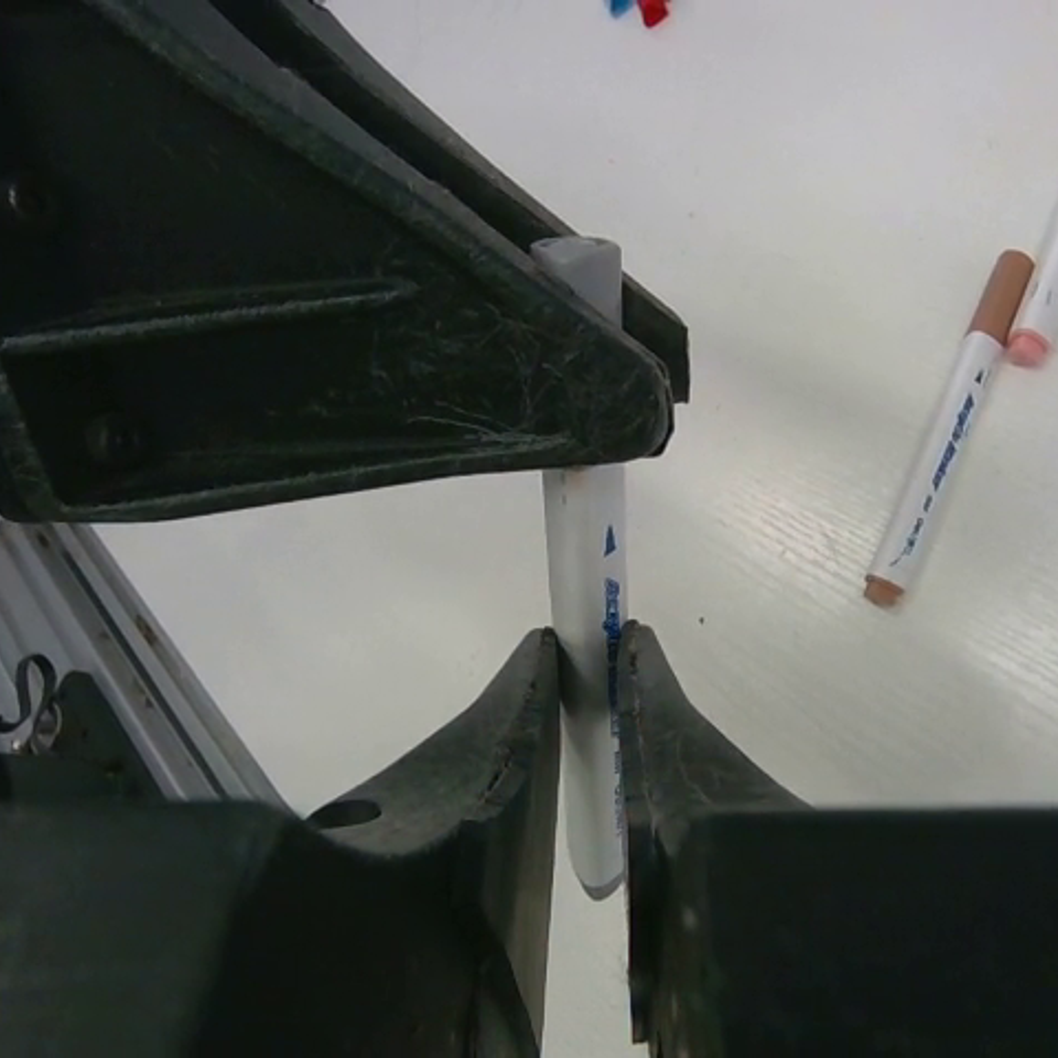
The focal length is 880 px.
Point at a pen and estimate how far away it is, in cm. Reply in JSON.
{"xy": [915, 519], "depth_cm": 27.3}
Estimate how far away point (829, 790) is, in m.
0.27
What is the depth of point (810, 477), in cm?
30.1
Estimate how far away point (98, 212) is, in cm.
10.2
